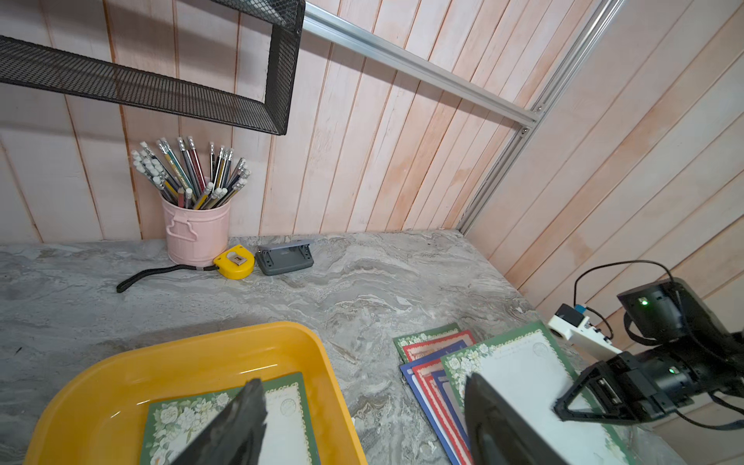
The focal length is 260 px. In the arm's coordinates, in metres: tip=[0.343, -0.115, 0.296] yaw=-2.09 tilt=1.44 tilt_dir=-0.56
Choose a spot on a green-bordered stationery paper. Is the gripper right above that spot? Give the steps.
Green-bordered stationery paper: at (179, 419)
Going straight down, the gripper lands: below the picture
Offset right in the picture ~ -0.125 m
Offset up in the picture ~ 0.078 m
Picture right, in the arm's axes = (cos(yaw), sin(yaw)) = (cos(-2.09), sin(-2.09)) = (-0.496, -0.868)
Picture up, in the arm's axes = (-sin(yaw), cos(yaw)) = (0.868, -0.496)
Move = offset right * picture right + offset up * picture up = -0.125 * (-0.496, -0.868) + 0.078 * (0.868, -0.496) = (0.130, 0.070) m
New position = tip + move = (0.343, -0.115) + (0.130, 0.070) = (0.473, -0.045) m
Distance to move = sqrt(0.130**2 + 0.070**2) = 0.148 m
Lined up (within 0.02 m)? 0.148 >= 0.02, so no
